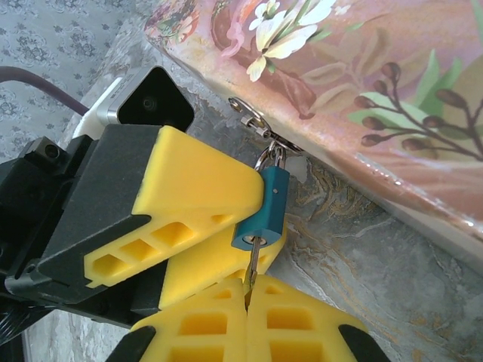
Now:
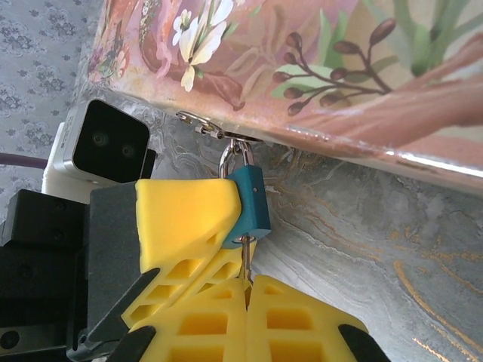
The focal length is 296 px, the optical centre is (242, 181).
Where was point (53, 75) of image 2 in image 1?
[87, 39]
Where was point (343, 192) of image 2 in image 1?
[372, 256]
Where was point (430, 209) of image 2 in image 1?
[469, 307]
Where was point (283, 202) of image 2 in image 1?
[300, 245]
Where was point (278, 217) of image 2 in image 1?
[291, 259]
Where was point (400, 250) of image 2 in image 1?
[423, 340]
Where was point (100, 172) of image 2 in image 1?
hidden
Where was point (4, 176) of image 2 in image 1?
[7, 123]
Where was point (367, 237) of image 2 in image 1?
[388, 312]
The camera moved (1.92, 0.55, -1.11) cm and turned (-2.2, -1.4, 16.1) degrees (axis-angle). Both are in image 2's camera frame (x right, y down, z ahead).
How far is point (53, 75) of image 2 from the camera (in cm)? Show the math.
Match in image 1: (87, 39)
Lens distortion: small
Corrected for the turn = (87, 39) rotated by (2.2, 1.4, -16.1) degrees = (59, 75)
Parallax in x = 59 − 53 = 6 px, too small to triangulate
Estimated depth ≈ 59.5 cm
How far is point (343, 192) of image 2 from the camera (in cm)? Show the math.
Match in image 1: (372, 256)
Lens distortion: small
Corrected for the turn = (372, 256) rotated by (2.2, 1.4, -16.1) degrees = (394, 205)
Parallax in x = 394 − 343 = 51 px
Pixels from centre = 394 − 242 = 152 px
Depth = (focal length × move right − pixels from centre × move ahead) ÷ parallax = (296 × 1.92 − 152 × (-1.11)) ÷ 51 = (568.32 − (-168.72)) ÷ 51 = 737.04 ÷ 51 = 14.5 cm
